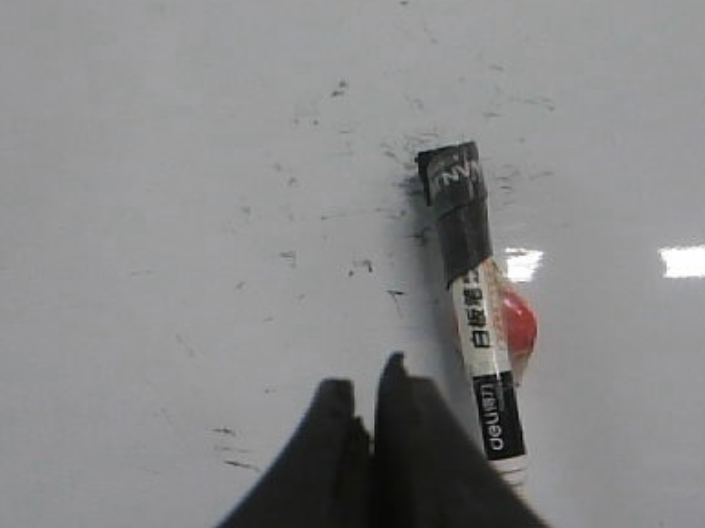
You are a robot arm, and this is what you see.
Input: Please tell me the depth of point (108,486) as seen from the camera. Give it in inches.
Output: 13.0in from the camera.
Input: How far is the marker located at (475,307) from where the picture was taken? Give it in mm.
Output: 301mm or so.
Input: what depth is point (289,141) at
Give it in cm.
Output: Roughly 33.8cm from the viewpoint.
